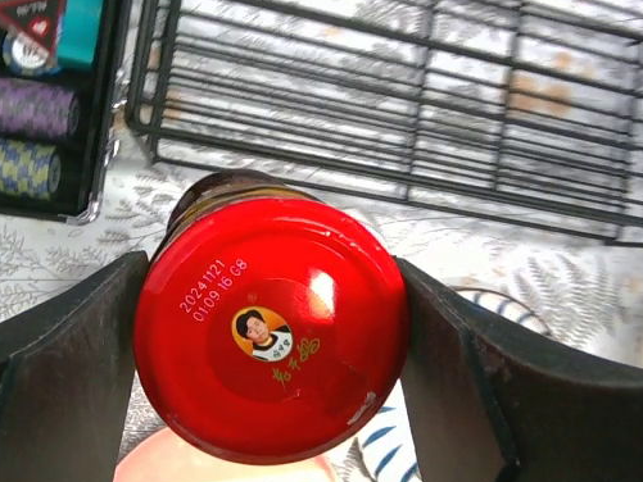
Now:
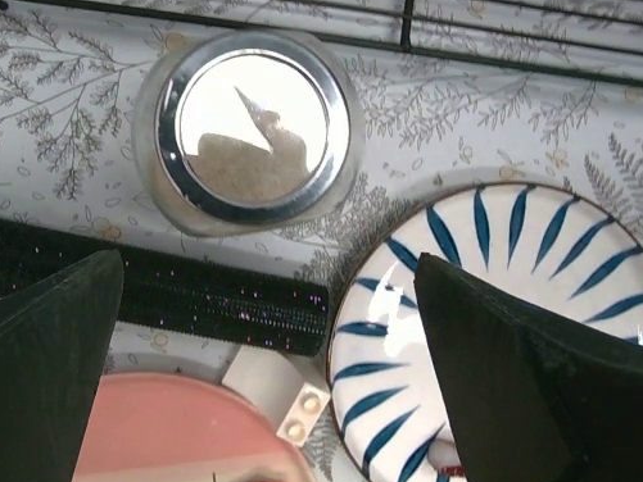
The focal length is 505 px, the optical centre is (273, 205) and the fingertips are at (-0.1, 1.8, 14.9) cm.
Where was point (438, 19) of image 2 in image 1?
[425, 182]
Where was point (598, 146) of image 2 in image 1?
[523, 264]
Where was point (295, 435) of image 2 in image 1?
[328, 455]
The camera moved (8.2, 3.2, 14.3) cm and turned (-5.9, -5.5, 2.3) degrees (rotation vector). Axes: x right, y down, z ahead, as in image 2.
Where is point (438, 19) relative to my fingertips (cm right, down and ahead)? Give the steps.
Match in image 1: (425, 182)
Lens distortion: small
With the camera's turn undone = (425, 182) rotated by (5.9, 5.5, -2.3) degrees = (479, 120)
Shift in y = 120 − 19 = 101 px
Pixels from centre = 120 − 205 = -85 px
Depth = (focal length × move down − pixels from centre × move ahead) / shift = (505 × 3.2 − (-85) × 14.3) / 101 = (1616 − (-1215.5)) / 101 = 2831.5 / 101 = 28.0 cm
Right of the camera ≈ 9.2 cm
Down from the camera ≈ -10.5 cm
From the fingertips = (right, down, depth) − fingertips = (9.2, -10.5, 28.0) − (-0.1, 1.8, 14.9) = (9.3, -12.3, 13.1) cm
Would closing now pinch that exact spot? no
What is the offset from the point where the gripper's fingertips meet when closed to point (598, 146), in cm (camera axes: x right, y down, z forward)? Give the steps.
Match in image 1: (523, 264)
Lens distortion: small
With the camera's turn undone = (523, 264) rotated by (5.9, 5.5, -2.3) degrees = (586, 202)
Shift in y = 202 − 146 = 56 px
Pixels from centre = 202 − 205 = -3 px
Depth = (focal length × move down − pixels from centre × move ahead) / shift = (505 × 3.2 − (-3) × 14.3) / 56 = (1616 − (-42.9)) / 56 = 1658.9 / 56 = 29.6 cm
Right of the camera ≈ 19.3 cm
Down from the camera ≈ -3.5 cm
From the fingertips = (right, down, depth) − fingertips = (19.3, -3.5, 29.6) − (-0.1, 1.8, 14.9) = (19.4, -5.3, 14.7) cm
Would closing now pinch that exact spot? no
